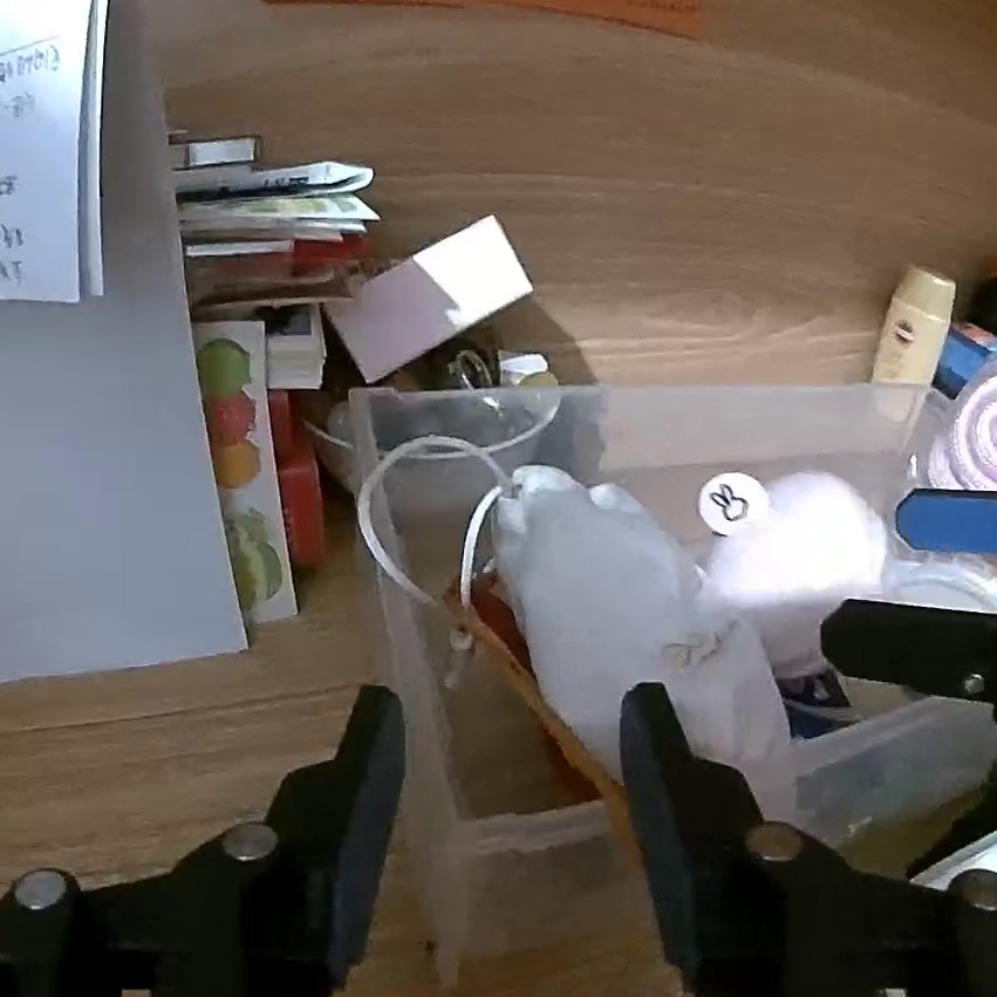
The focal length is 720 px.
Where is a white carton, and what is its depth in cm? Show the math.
Location: (435, 294)
Edges: (345, 346), (513, 250)
Span in pixels = √((513 − 345)² + (346 − 250)²) = 193 px
Physical span ≈ 7.1 cm
Distance = focal length × physical span ÷ span in pixels = 720 × 7.1 ÷ 193 = 26.5 cm
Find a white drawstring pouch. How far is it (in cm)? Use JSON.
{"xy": [610, 587], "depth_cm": 15.5}
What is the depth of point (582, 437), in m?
0.263
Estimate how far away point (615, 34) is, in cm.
27.6
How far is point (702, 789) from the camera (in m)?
0.091
